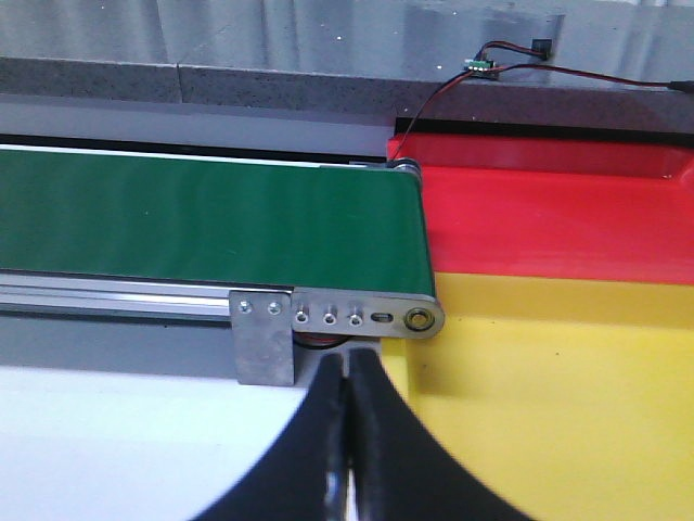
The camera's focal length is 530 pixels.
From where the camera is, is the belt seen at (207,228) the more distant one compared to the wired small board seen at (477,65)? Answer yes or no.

No.

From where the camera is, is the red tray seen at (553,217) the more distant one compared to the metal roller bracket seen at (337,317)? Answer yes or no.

Yes.

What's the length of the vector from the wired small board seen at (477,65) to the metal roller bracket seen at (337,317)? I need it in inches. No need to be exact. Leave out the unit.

14

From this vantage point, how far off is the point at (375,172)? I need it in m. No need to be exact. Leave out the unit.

0.40

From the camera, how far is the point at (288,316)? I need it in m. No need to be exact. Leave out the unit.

0.29

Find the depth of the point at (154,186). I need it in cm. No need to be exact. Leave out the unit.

38

